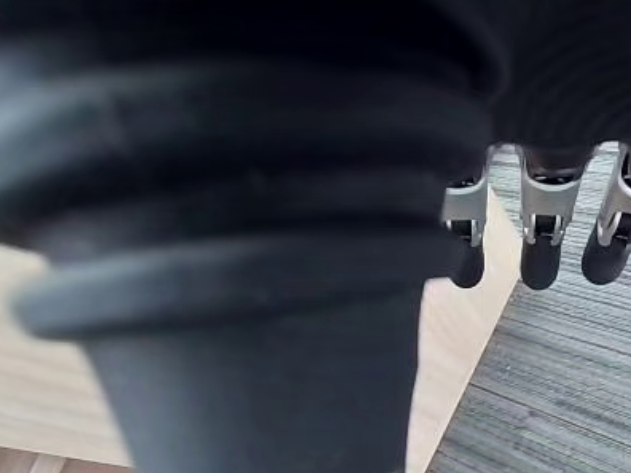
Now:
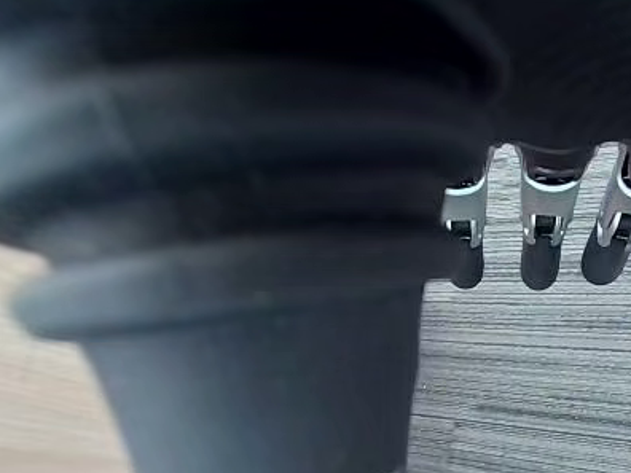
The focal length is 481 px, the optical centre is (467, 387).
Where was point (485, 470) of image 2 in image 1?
[548, 465]
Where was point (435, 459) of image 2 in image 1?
[502, 441]
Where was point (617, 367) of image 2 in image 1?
out of view
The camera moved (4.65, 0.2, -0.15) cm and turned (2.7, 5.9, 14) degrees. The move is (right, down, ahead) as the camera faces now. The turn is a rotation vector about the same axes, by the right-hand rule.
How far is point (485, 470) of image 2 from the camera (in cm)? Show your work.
In image 1: (548, 465)
Lens distortion: small
With the camera's turn undone = (548, 465) rotated by (-2.7, -5.9, -14) degrees = (518, 471)
Disparity in x = 518 − 485 = 33 px
Pixels from centre = 518 − 467 = 51 px
Depth = (focal length × move right − pixels from centre × move ahead) / disparity = (481 × 4.65 − 51 × (-0.15)) / 33 = (2236.65 − (-7.65)) / 33 = 2244.3 / 33 = 68.0 cm
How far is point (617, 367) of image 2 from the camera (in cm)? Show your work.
In image 1: out of view, so can't triangulate
Depth by eye ≈ 63.9 cm
